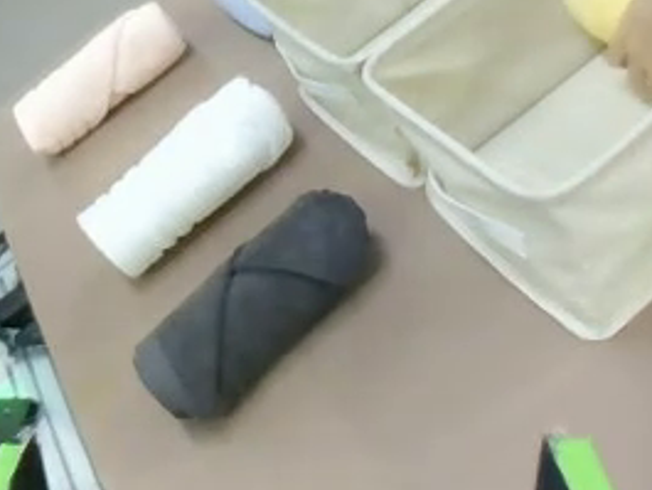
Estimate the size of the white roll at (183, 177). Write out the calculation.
Real span ≈ 20.9 cm
Edges: (98, 249), (276, 101)
Span in the image = √((276 − 98)² + (249 − 101)²) = 231 px
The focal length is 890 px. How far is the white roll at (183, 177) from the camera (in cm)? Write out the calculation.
Distance = focal length × real span ÷ span in the image = 890 × 20.9 ÷ 231 = 80.5 cm
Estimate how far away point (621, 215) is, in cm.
50.1
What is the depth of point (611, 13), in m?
0.620
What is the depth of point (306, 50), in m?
0.720
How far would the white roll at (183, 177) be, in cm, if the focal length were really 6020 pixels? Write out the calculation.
Distance = focal length × real span ÷ span in the image = 6020 × 20.9 ÷ 231 = 544.7 cm
